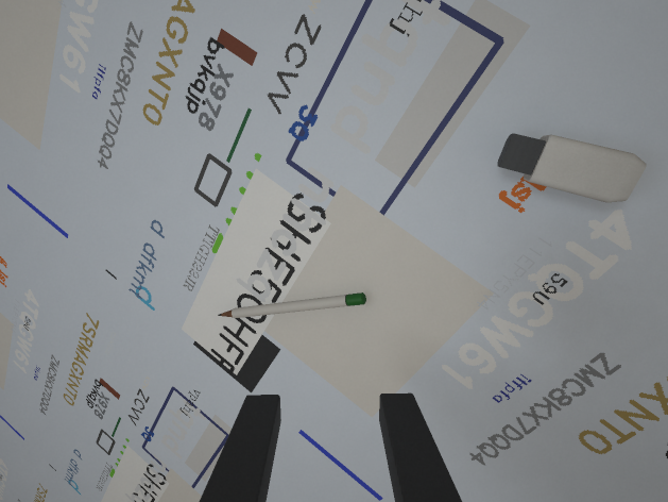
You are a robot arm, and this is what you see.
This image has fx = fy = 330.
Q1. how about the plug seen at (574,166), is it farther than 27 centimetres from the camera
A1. No

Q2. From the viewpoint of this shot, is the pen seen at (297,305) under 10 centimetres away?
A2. No

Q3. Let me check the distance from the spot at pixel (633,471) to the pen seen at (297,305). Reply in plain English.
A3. About 21.3 centimetres.

